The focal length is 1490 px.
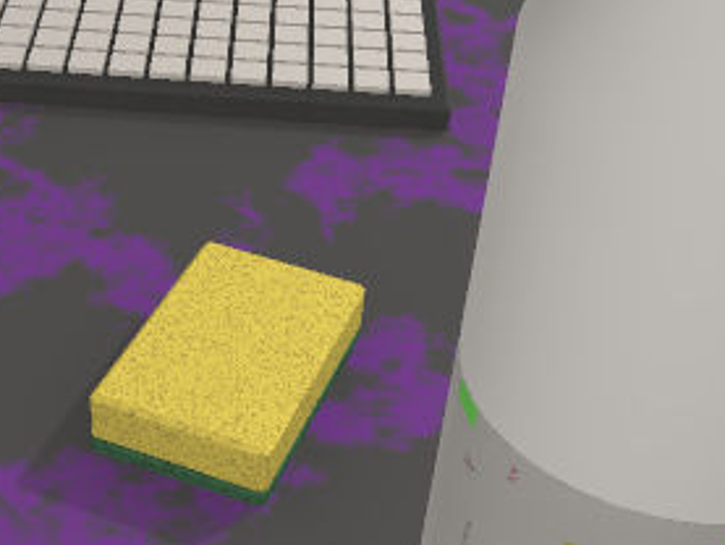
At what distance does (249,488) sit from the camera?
490 millimetres

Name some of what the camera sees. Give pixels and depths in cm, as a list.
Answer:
- sponge [229,373]: 50.8 cm
- bottle [697,297]: 26.2 cm
- keyboard [3,30]: 70.3 cm

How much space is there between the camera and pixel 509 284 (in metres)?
0.290

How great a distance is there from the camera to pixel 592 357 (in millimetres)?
278

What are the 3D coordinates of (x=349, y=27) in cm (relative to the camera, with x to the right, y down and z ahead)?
(-0.7, -12.1, 74.2)

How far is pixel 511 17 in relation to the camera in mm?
797

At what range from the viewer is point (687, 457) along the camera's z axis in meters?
0.282

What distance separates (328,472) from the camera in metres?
0.511

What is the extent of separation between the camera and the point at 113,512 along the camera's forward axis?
486 millimetres

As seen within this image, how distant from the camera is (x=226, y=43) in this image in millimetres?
712
